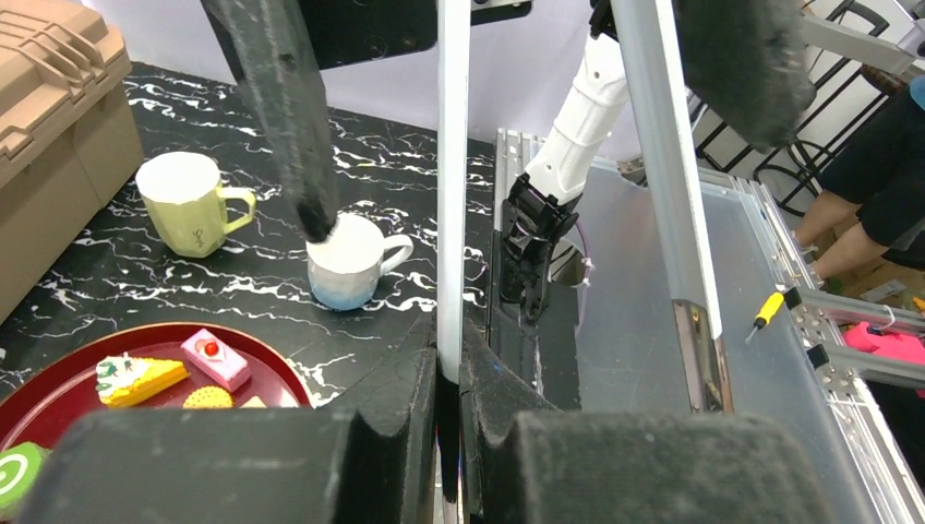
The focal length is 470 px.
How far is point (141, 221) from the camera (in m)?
0.605
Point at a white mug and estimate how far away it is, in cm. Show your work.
Location: (348, 268)
Opposite edges: (314, 296), (378, 228)
Apparent size = sqrt((378 - 314)**2 + (296 - 228)**2) = 93 px
Physical size ~ 11.2 cm
Distance from the camera = focal length * physical size / apparent size = 470 * 11.2 / 93 = 56.6 cm
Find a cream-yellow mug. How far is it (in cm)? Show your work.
Location: (178, 179)
Opposite edges: (158, 156), (225, 237)
Apparent size = sqrt((225 - 158)**2 + (237 - 156)**2) = 105 px
Physical size ~ 11.5 cm
Distance from the camera = focal length * physical size / apparent size = 470 * 11.5 / 105 = 51.5 cm
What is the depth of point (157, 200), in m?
0.494
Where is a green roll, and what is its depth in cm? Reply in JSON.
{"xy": [24, 457], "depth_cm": 39.4}
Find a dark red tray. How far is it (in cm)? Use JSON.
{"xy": [56, 397], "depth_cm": 45.5}
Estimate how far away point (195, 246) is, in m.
0.561
